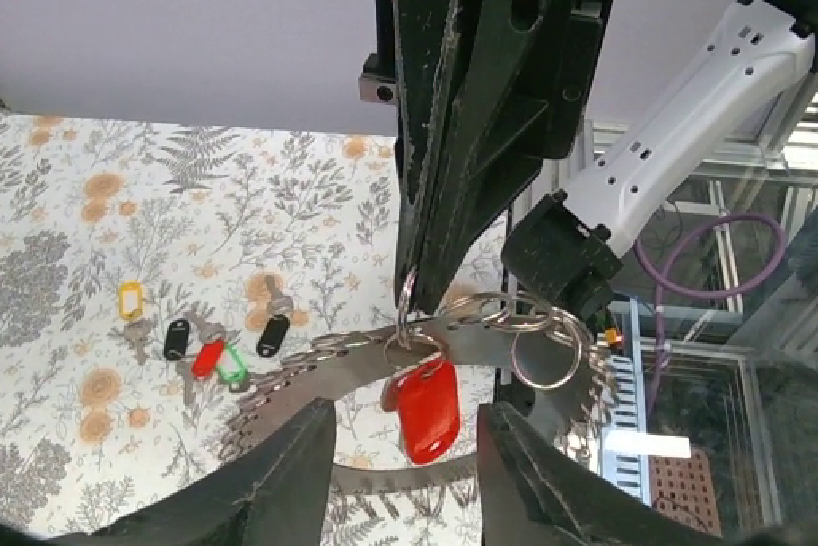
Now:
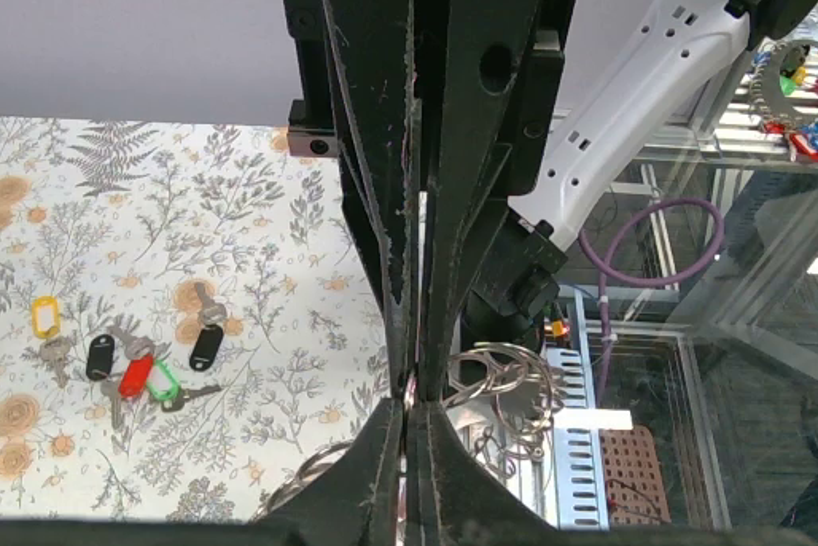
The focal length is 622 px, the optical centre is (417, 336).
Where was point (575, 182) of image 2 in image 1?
[634, 189]
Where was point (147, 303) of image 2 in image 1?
[221, 292]
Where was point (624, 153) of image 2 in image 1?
[685, 164]
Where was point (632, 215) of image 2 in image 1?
[694, 230]
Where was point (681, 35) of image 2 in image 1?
[746, 54]
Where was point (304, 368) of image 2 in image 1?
hidden
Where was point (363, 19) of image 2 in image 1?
moved
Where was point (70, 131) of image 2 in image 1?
[161, 134]
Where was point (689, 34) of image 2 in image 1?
[754, 52]
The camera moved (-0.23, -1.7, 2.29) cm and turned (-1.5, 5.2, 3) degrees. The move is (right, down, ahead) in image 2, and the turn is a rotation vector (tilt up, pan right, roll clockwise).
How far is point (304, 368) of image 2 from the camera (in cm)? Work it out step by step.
In image 1: hidden, so can't triangulate
Depth by eye ≈ 55.7 cm
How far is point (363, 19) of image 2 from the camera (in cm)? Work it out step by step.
In image 1: it moved, so can't triangulate
Depth by eye ≈ 12.8 cm
